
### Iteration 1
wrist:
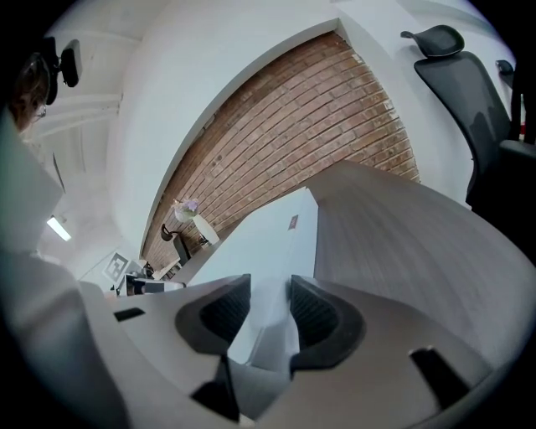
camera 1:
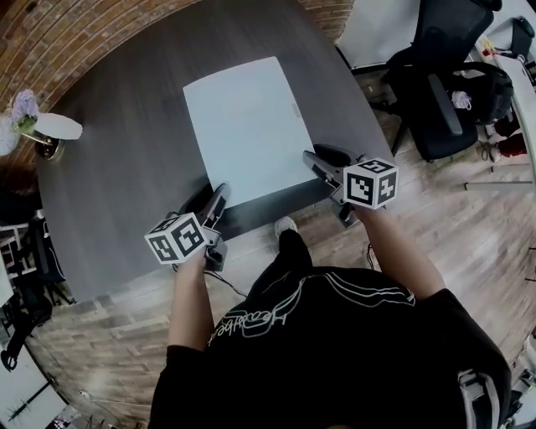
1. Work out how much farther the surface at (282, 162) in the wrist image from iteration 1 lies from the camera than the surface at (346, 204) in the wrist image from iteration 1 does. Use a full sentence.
The additional distance from the camera to the surface at (282, 162) in the wrist image from iteration 1, beyond the surface at (346, 204) in the wrist image from iteration 1, is 0.463 m.
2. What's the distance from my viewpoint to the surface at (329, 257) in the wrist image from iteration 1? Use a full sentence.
The range from the camera to the surface at (329, 257) in the wrist image from iteration 1 is 0.170 m.

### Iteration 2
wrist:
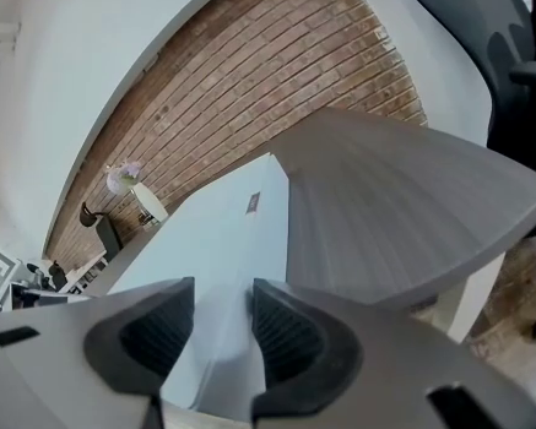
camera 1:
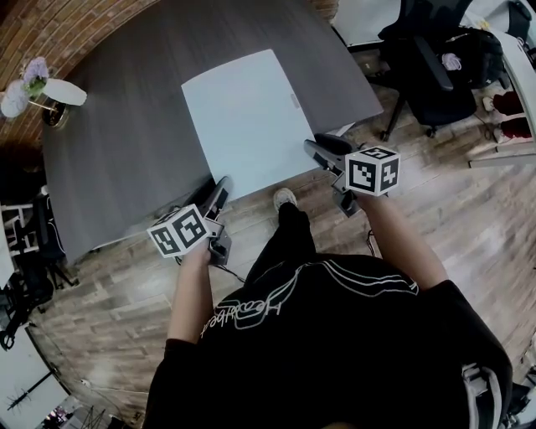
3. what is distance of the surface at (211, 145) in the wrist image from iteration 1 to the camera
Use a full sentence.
The distance from the camera to the surface at (211, 145) in the wrist image from iteration 1 comes out to 0.792 m.
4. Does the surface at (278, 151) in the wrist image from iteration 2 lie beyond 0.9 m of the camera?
Nope
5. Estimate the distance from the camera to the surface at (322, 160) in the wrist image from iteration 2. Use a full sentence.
The scene depth at the surface at (322, 160) in the wrist image from iteration 2 is 0.347 m.
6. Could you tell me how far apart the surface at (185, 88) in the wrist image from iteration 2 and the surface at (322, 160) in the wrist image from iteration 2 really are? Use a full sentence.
The straight-line distance between the surface at (185, 88) in the wrist image from iteration 2 and the surface at (322, 160) in the wrist image from iteration 2 is 0.800 m.
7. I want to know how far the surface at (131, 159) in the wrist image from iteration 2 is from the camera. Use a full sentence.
From where the picture was taken, the surface at (131, 159) in the wrist image from iteration 2 is about 0.938 m away.
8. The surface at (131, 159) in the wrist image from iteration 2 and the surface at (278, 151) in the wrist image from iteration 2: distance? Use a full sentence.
The direct distance between the surface at (131, 159) in the wrist image from iteration 2 and the surface at (278, 151) in the wrist image from iteration 2 works out to 0.971 m.
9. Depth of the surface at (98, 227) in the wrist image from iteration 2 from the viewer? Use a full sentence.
The photo places the surface at (98, 227) in the wrist image from iteration 2 at a depth of 1.254 m.
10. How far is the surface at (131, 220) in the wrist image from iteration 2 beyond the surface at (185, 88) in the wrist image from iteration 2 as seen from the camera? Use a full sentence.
The camera's distance to the surface at (131, 220) in the wrist image from iteration 2 is greater than its distance to the surface at (185, 88) in the wrist image from iteration 2 by 0.525 m.
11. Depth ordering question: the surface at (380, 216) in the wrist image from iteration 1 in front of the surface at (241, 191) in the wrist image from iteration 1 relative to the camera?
Yep
